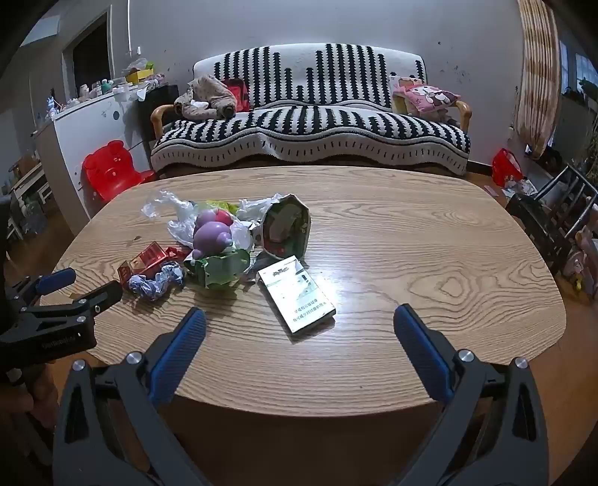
Is there a red pack in view? Yes
